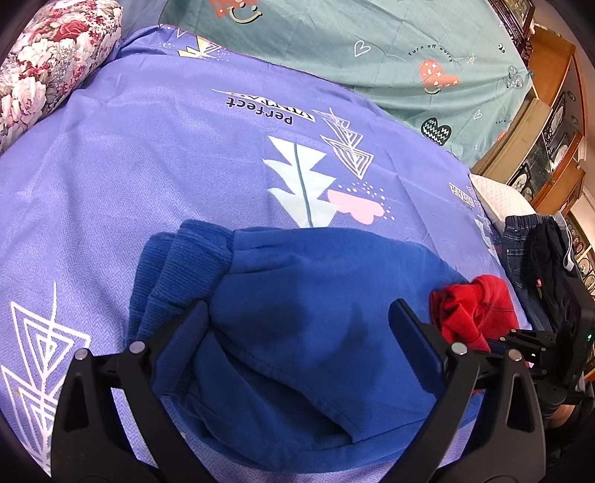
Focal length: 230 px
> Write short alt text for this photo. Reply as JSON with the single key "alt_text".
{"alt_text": "Black gripper fingers in front of a bunched-up blue garment and a crumpled red cloth on a bed"}
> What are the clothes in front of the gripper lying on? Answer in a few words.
A bed with a printed sheet
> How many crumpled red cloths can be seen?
There is one crumpled red cloth.
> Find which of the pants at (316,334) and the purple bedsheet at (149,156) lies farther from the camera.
the purple bedsheet
